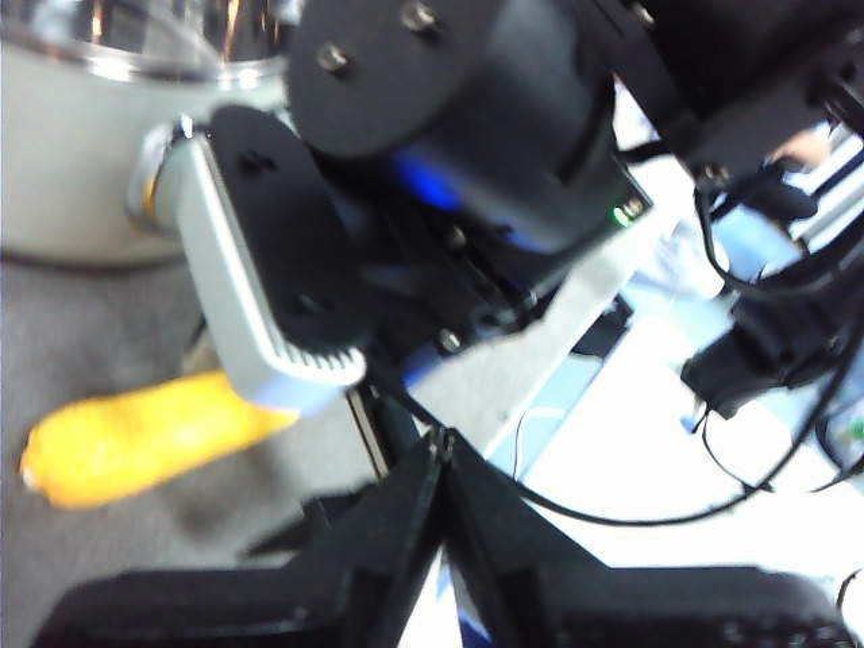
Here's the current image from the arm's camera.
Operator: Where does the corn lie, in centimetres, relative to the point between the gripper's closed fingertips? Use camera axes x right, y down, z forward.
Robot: (-13.2, 1.9, 14.1)
